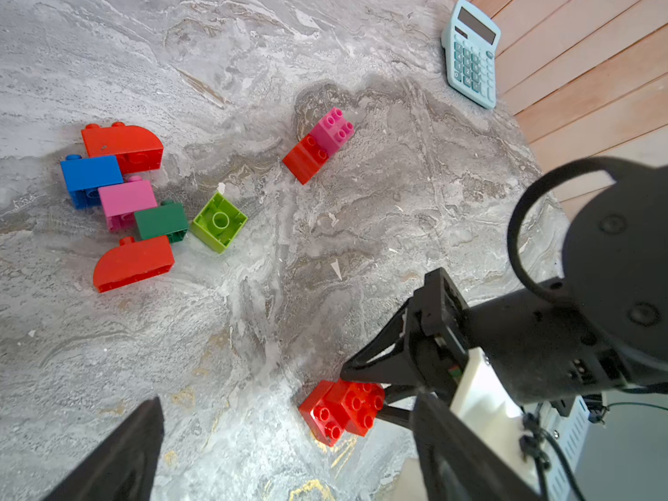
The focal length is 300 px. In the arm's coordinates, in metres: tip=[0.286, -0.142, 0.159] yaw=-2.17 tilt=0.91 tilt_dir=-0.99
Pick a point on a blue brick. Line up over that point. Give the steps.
Blue brick: at (90, 173)
Spot straight below the gripper: (201, 378)
Gap right in the image ~ -0.085 m
Gap up in the image ~ 0.117 m
Image right, in the arm's axes = (cos(yaw), sin(yaw)) = (cos(-2.17), sin(-2.17)) = (-0.564, -0.826)
Image up, in the arm's axes = (-sin(yaw), cos(yaw)) = (0.826, -0.564)
Move = gap right * image right + gap up * image up = -0.085 * (-0.564, -0.826) + 0.117 * (0.826, -0.564) = (0.145, 0.004) m
Target = tip + move = (0.286, -0.142) + (0.145, 0.004) = (0.431, -0.138) m
Distance to move = sqrt(0.145**2 + 0.004**2) = 0.145 m
Lined up already (within 0.02 m)? 0.145 >= 0.02, so no
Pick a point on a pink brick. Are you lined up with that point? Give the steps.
Pink brick: at (126, 198)
Spot straight below the gripper: (201, 378)
Gap right in the image ~ -0.064 m
Gap up in the image ~ 0.106 m
Image right, in the arm's axes = (cos(yaw), sin(yaw)) = (cos(-2.17), sin(-2.17)) = (-0.564, -0.826)
Image up, in the arm's axes = (-sin(yaw), cos(yaw)) = (0.826, -0.564)
Move = gap right * image right + gap up * image up = -0.064 * (-0.564, -0.826) + 0.106 * (0.826, -0.564) = (0.124, -0.007) m
Target = tip + move = (0.286, -0.142) + (0.124, -0.007) = (0.410, -0.149) m
Distance to move = sqrt(0.124**2 + (-0.007)**2) = 0.124 m
Lined up (within 0.02 m)? 0.124 >= 0.02, so no
